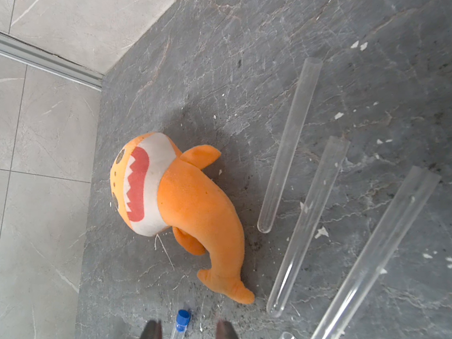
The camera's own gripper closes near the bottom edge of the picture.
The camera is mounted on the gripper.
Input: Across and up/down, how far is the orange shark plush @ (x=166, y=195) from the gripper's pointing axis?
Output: Left 28 mm; down 53 mm
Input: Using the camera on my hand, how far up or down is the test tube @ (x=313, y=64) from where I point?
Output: Up 65 mm
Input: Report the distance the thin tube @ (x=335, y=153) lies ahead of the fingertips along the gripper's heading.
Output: About 140 mm
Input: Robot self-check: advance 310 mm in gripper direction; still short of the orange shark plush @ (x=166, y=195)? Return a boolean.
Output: False
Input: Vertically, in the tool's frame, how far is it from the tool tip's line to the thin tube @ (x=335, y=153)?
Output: Up 8 mm
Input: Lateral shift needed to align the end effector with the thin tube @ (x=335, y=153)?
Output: Right 114 mm
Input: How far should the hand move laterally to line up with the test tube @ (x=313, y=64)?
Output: Right 107 mm
